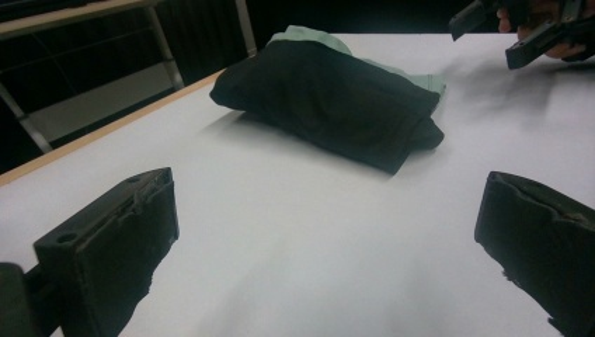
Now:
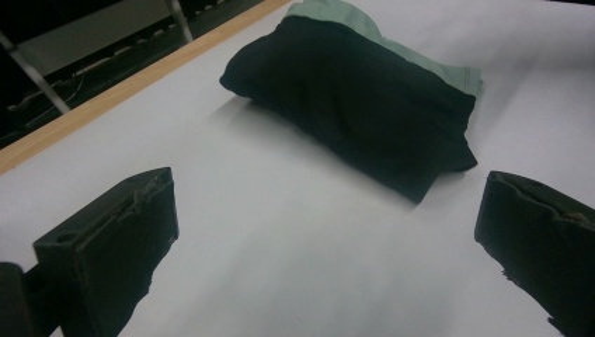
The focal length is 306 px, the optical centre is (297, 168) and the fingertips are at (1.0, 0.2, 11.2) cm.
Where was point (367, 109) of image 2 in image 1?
[340, 98]
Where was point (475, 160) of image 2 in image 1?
[441, 132]
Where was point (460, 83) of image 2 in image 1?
[425, 85]
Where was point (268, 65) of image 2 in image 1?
[252, 73]
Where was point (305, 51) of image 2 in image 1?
[284, 59]
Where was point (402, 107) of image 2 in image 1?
[371, 94]
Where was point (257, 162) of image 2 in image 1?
[244, 159]
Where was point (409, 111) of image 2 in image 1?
[377, 97]
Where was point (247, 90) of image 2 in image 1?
[234, 99]
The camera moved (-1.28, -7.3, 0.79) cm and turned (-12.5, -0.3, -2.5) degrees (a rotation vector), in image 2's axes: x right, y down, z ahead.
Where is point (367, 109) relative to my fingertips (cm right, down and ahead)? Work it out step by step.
In image 1: (340, 98)
Lens distortion: small
Corrected for the turn = (340, 98) rotated by (12.5, 0.3, 2.5) degrees = (350, 25)
Disparity in y = 25 − 109 = -84 px
Pixels from centre = 25 − 168 = -143 px
Depth = (focal length × move down − pixels from centre × move ahead) ÷ disparity = (306 × (-7.3) − (-143) × 0.79) ÷ (-84) = (-2233.8 − (-112.97)) ÷ (-84) = -2120.83 ÷ (-84) = 25.2 cm
Right of the camera = (x − centre x) × depth ÷ focal length = (367 − 297) × 25.2 ÷ 306 = 5.8 cm
Down from the camera = (y − centre y) × depth ÷ focal length = (109 − 168) × 25.2 ÷ 306 = -4.9 cm
From the fingertips = (right, down, depth) − fingertips = (5.8, -4.9, 25.2) − (1.0, 0.2, 11.2) = (4.8, -5.1, 14.0) cm
Would the fingertips close on that exact spot? no
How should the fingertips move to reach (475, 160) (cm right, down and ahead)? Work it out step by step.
In image 1: (441, 132)
Lens distortion: small
Corrected for the turn = (441, 132) rotated by (12.5, 0.3, 2.5) degrees = (453, 68)
Disparity in y = 68 − 160 = -92 px
Pixels from centre = 68 − 168 = -100 px
Depth = (focal length × move down − pixels from centre × move ahead) ÷ disparity = (306 × (-7.3) − (-100) × 0.79) ÷ (-92) = (-2233.8 − (-79)) ÷ (-92) = -2154.8 ÷ (-92) = 23.4 cm
Right of the camera = (x − centre x) × depth ÷ focal length = (475 − 297) × 23.4 ÷ 306 = 13.6 cm
Down from the camera = (y − centre y) × depth ÷ focal length = (160 − 168) × 23.4 ÷ 306 = -0.6 cm
From the fingertips = (right, down, depth) − fingertips = (13.6, -0.6, 23.4) − (1.0, 0.2, 11.2) = (12.6, -0.8, 12.2) cm
Would the fingertips close on that exact spot? no
